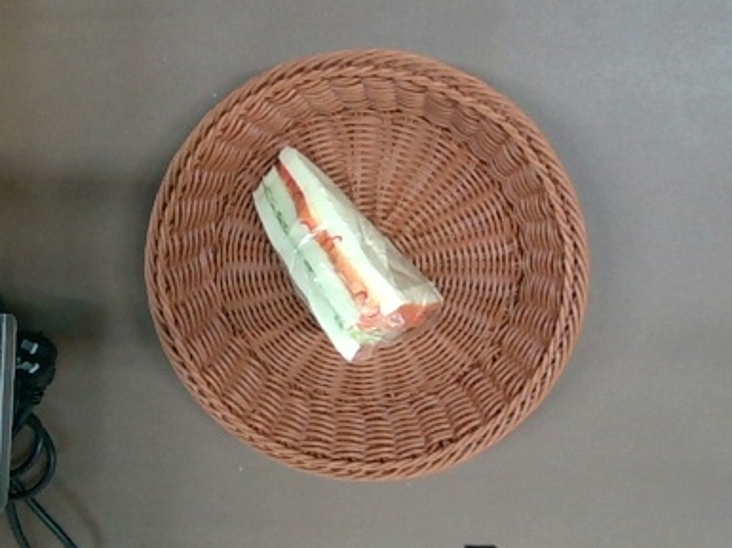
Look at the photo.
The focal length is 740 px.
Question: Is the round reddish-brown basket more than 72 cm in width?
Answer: No

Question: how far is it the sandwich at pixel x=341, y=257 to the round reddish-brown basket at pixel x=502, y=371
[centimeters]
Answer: 15.8 cm

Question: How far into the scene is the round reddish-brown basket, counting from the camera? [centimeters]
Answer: 51.4 cm

